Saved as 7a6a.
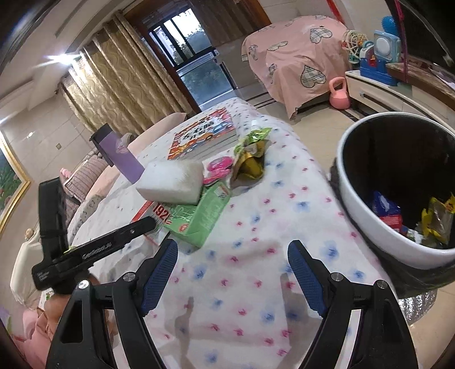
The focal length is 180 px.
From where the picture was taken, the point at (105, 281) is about 0.229 meters away.
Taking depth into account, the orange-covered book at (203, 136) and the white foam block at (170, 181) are 0.196 meters apart.
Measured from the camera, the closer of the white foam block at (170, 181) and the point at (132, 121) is the white foam block at (170, 181).
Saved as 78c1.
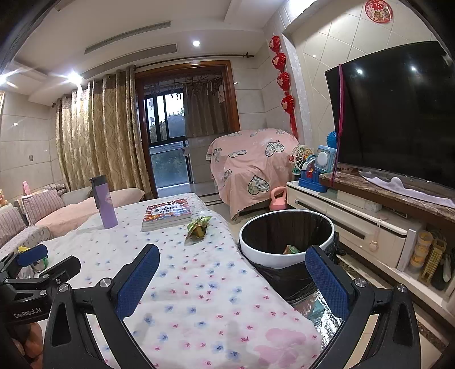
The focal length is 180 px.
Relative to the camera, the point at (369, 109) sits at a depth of 0.709 meters.
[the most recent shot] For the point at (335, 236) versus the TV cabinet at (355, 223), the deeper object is the TV cabinet at (355, 223).
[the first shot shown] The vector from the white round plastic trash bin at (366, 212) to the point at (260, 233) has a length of 0.103 meters.
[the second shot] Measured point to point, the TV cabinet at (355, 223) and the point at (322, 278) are 0.938 meters apart.
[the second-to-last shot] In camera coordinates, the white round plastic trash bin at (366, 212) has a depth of 0.100 meters.
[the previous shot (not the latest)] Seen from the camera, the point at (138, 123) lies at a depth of 2.052 meters.
